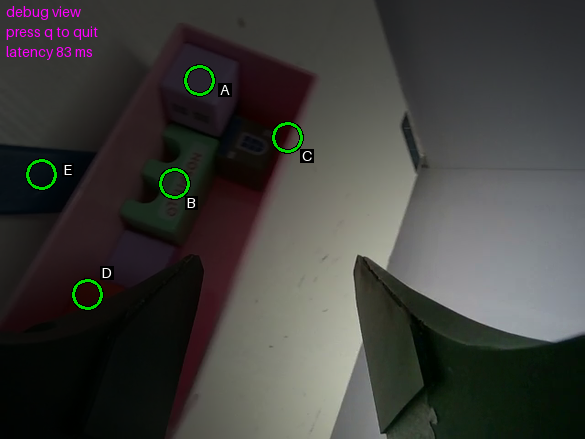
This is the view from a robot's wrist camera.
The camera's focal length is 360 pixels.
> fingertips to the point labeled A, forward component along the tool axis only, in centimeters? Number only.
8.3
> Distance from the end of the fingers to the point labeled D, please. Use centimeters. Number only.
9.0
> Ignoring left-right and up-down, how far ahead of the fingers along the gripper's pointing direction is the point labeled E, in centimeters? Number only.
3.6
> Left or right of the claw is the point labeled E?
left
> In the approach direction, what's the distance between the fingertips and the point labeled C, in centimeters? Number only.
9.1
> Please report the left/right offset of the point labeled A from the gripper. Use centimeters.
4.0 left
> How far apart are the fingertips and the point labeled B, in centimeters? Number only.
7.5
